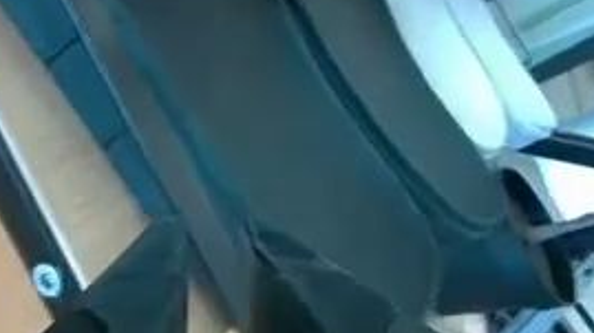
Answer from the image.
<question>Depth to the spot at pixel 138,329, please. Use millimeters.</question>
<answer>69mm.</answer>
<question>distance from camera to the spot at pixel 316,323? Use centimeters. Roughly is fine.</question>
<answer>7cm.</answer>
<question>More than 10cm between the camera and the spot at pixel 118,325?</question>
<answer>No.</answer>
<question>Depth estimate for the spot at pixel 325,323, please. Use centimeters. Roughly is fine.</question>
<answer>7cm.</answer>
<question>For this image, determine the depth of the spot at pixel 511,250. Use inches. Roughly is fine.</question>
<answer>25in.</answer>
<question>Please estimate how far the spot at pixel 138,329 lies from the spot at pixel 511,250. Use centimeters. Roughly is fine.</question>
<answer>60cm.</answer>
